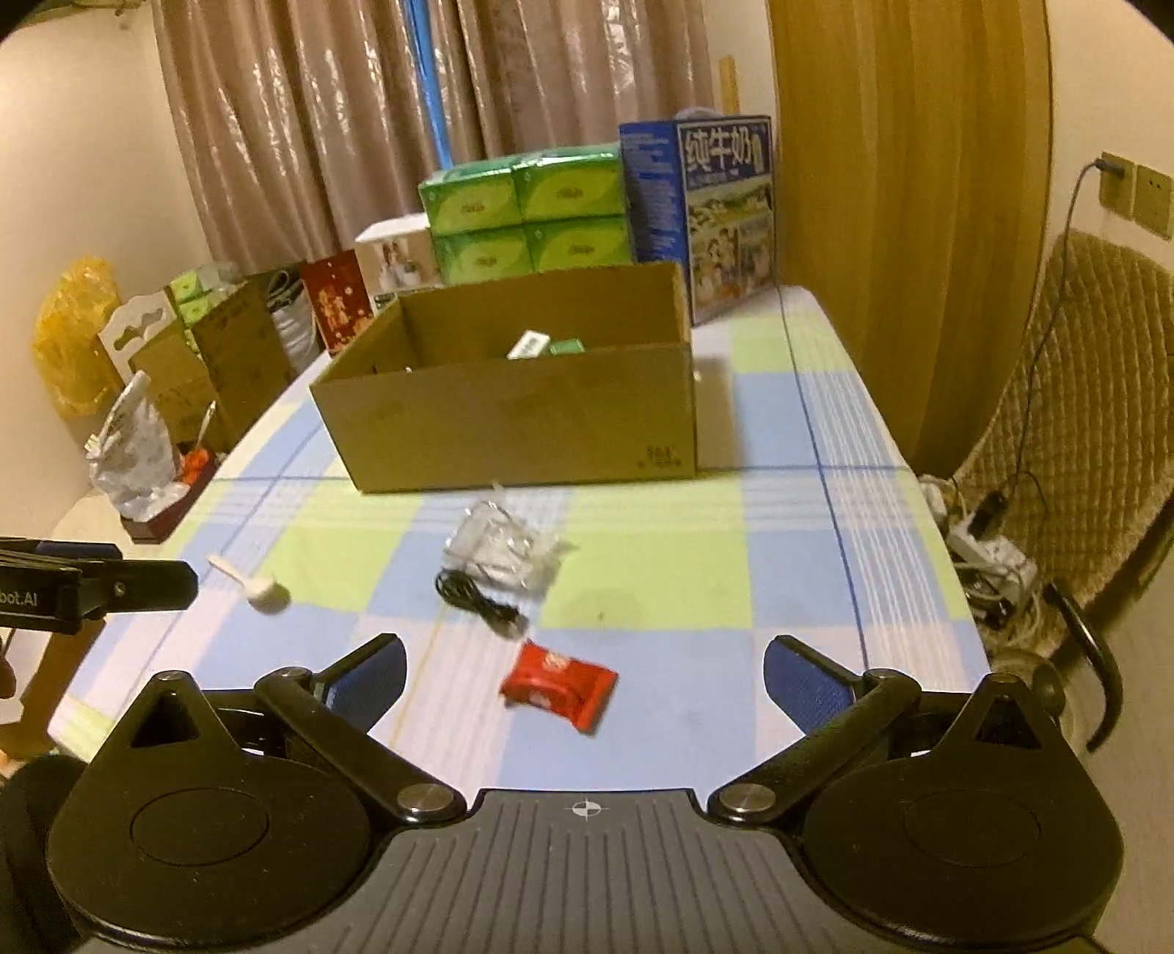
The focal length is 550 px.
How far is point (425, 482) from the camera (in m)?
0.503
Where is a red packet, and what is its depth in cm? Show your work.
Location: (558, 685)
Endpoints: (548, 712), (569, 657)
Apparent size = sqrt((569 - 548)^2 + (712 - 657)^2) = 59 px
True size ≈ 3.6 cm
Depth = focal length * true size / apparent size = 550 * 3.6 / 59 = 33.6 cm
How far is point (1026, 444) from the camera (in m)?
0.651
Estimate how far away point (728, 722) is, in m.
0.298
